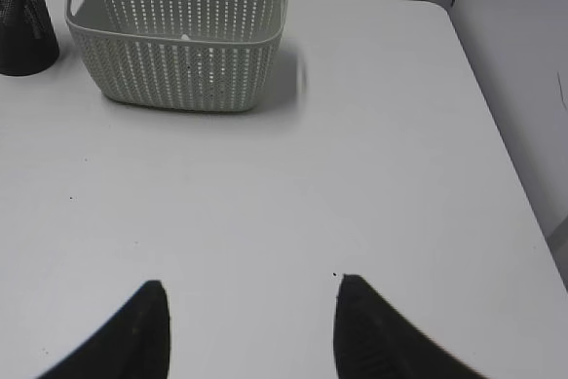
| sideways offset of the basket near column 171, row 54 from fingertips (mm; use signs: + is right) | -66 |
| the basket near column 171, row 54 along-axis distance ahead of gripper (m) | 0.347 |
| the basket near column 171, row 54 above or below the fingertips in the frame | above |
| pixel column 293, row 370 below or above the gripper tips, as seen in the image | below |
